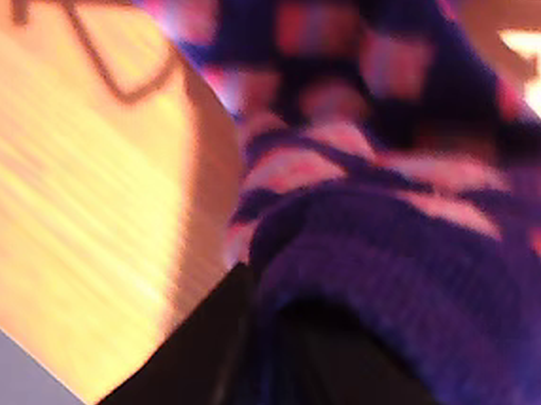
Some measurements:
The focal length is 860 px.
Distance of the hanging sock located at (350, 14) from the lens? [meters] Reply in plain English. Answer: The range from the camera to the hanging sock located at (350, 14) is 0.23 meters.
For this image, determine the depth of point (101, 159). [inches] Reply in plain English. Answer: The estimated depth of point (101, 159) from the camera is 11 inches.
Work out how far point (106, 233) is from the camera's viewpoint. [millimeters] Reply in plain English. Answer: Point (106, 233) appears at a camera distance of 283 millimeters.
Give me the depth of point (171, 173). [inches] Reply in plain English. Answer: The distance between the lens and point (171, 173) is 11 inches.
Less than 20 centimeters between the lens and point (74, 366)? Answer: no
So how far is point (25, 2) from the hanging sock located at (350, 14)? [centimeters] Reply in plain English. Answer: The 3D distance between point (25, 2) and the hanging sock located at (350, 14) comes to 10 centimeters.
